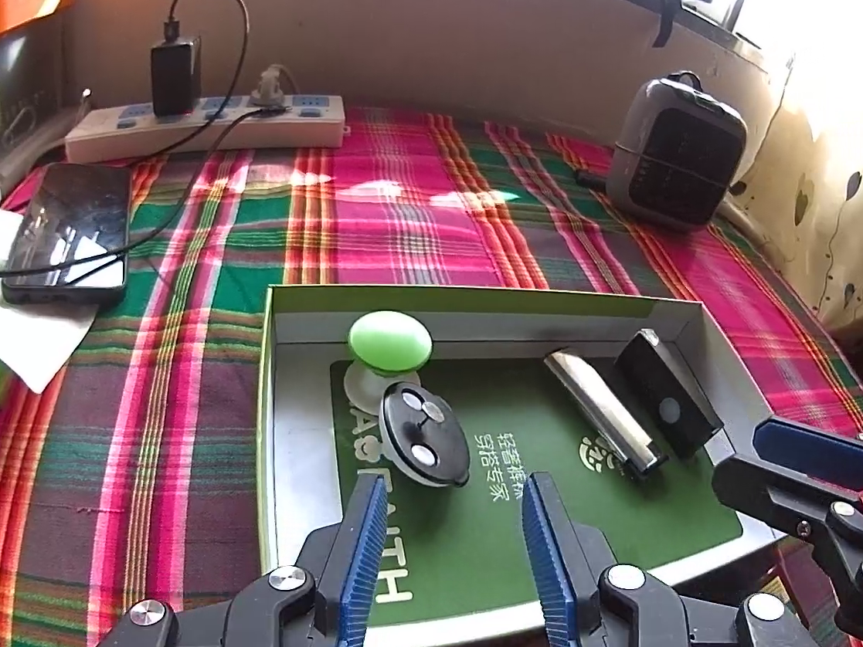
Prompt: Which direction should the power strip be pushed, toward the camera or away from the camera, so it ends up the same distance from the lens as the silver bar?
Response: Toward the camera.

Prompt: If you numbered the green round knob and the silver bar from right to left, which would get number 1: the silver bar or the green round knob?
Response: The silver bar.

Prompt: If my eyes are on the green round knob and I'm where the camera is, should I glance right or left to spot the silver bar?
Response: Right.

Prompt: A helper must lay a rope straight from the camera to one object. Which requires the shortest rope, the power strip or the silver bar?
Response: The silver bar.

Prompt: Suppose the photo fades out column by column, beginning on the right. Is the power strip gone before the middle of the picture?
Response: No.

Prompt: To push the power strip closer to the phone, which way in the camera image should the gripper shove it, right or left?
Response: Left.

